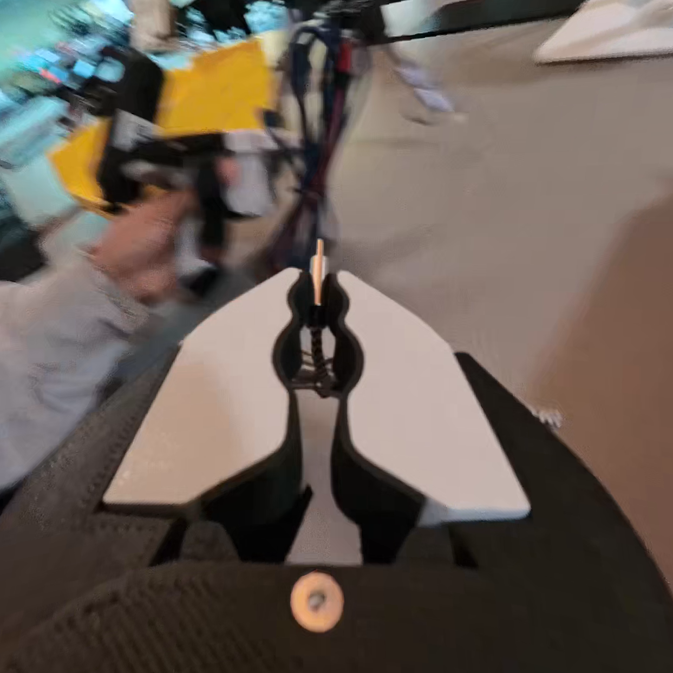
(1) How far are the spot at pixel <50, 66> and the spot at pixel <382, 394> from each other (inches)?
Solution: 233.7 in
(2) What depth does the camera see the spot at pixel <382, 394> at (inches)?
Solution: 3.4 in
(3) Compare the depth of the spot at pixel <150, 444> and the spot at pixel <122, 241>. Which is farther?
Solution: the spot at pixel <122, 241>
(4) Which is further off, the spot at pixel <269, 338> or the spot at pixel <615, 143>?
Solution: the spot at pixel <615, 143>
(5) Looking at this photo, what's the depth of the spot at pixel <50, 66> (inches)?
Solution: 168.0 in
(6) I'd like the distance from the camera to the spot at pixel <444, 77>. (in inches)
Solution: 19.0 in
